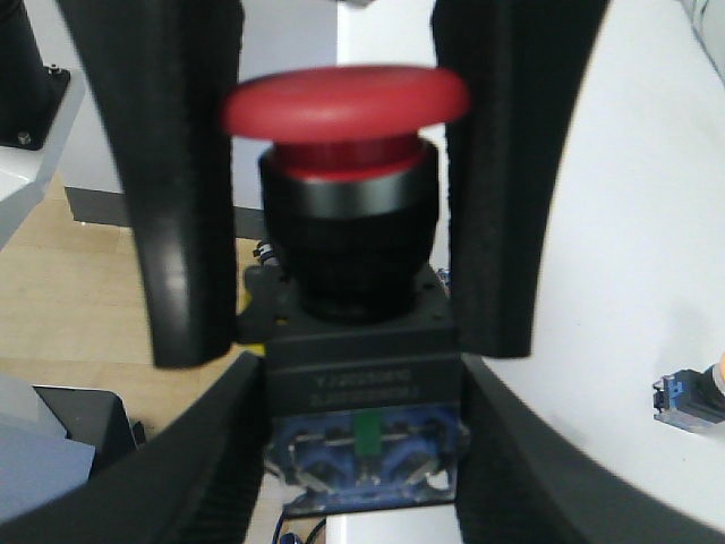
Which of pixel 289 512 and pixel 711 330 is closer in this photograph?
pixel 289 512

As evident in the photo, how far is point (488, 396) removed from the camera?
0.09 metres

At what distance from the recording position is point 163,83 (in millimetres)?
65

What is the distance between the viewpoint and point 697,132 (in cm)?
63.2

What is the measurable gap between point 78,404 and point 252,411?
91.6cm

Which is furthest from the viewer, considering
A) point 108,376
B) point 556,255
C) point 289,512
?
point 108,376

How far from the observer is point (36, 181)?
15.02 inches

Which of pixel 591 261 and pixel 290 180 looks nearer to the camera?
pixel 290 180

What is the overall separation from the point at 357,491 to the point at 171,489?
0.04 metres

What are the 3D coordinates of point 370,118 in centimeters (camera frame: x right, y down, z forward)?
(0.1, -1.7, 6.9)

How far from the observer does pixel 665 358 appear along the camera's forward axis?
46.1cm

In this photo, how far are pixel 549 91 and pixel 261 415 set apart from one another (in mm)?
62

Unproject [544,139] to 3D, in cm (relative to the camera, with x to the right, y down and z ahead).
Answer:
(2.4, -1.5, 7.2)

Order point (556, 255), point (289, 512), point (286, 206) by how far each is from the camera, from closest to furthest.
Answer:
point (286, 206)
point (289, 512)
point (556, 255)

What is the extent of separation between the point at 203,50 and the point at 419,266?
0.156 ft

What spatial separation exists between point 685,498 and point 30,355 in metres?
1.09

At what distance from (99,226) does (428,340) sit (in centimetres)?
128.5

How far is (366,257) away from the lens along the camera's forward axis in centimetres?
8.6

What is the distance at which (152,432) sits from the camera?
3.446 feet

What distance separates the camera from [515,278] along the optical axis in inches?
3.00

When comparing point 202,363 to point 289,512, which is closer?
point 202,363

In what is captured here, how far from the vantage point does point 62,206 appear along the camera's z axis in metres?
1.24

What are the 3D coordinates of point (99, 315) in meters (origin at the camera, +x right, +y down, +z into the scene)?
(-0.525, 0.115, 1.136)
